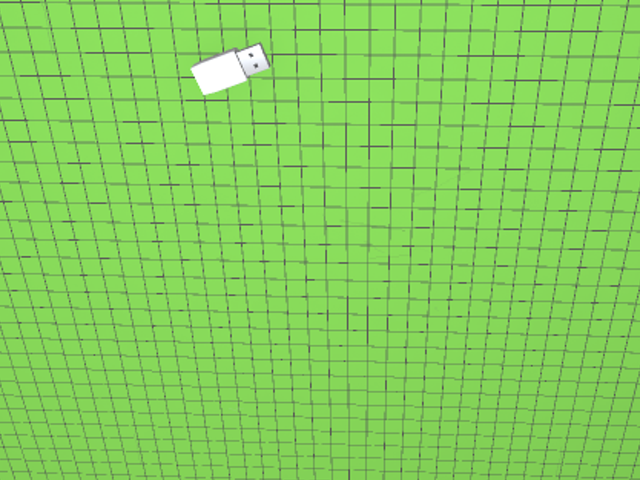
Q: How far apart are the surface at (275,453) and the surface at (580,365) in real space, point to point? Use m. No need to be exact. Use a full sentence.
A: A straight line from the surface at (275,453) to the surface at (580,365) would be 0.20 metres long.
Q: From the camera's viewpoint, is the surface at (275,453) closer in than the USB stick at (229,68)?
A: no
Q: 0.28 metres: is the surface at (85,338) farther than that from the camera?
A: yes
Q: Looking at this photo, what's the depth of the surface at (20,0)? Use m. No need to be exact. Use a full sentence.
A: The surface at (20,0) is at a depth of 0.33 metres.
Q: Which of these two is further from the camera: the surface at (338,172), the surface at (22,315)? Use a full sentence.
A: Measured from the camera, the farther of the surface at (338,172) and the surface at (22,315) is the surface at (22,315).
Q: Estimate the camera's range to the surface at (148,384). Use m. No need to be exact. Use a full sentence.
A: From where the picture was taken, the surface at (148,384) is about 0.44 metres away.
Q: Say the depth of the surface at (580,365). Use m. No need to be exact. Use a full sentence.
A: The range from the camera to the surface at (580,365) is 0.41 metres.
